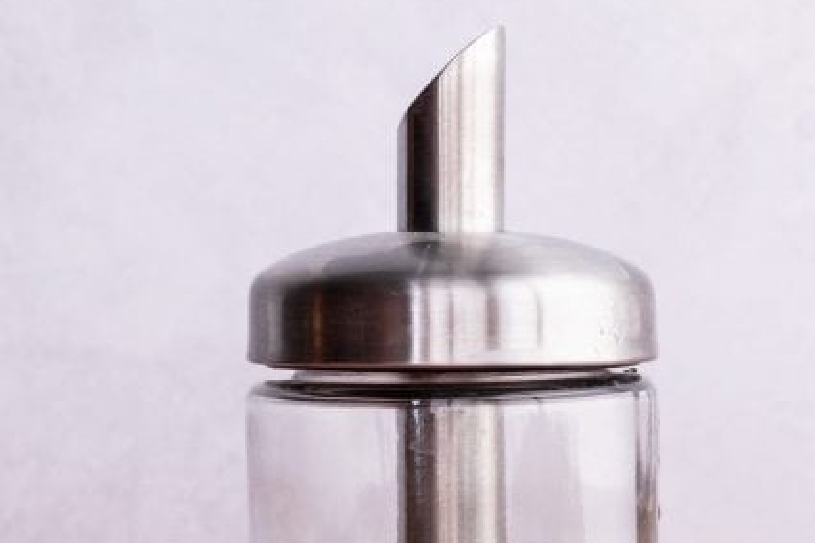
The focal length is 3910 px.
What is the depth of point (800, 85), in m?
0.80
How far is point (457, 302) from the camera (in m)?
0.58
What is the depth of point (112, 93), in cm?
79.5
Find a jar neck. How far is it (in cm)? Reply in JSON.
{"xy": [447, 382], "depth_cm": 60.3}
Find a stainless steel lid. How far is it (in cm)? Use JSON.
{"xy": [453, 265], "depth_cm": 58.6}
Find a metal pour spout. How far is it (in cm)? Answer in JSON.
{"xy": [451, 428], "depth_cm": 60.2}
